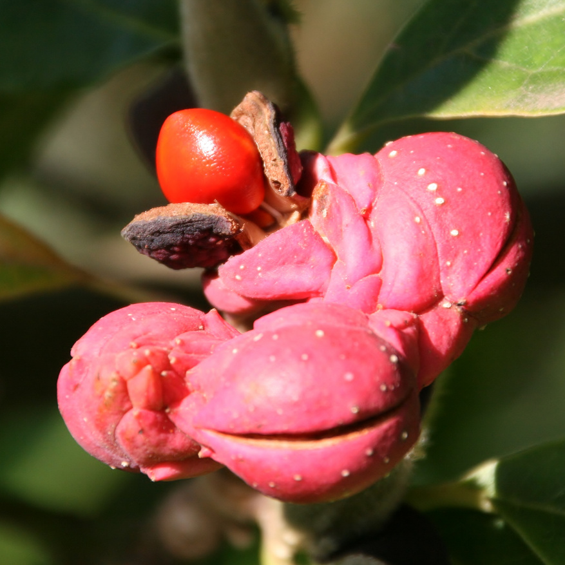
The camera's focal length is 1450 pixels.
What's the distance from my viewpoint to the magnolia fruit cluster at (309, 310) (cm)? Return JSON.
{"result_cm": 12.5}
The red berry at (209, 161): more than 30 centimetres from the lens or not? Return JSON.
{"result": false}
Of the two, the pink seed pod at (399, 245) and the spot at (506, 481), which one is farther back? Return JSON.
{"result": "spot at (506, 481)"}
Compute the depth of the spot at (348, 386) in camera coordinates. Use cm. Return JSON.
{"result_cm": 11.9}
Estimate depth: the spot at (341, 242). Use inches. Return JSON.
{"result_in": 5.2}
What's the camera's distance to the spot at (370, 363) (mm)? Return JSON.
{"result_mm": 121}
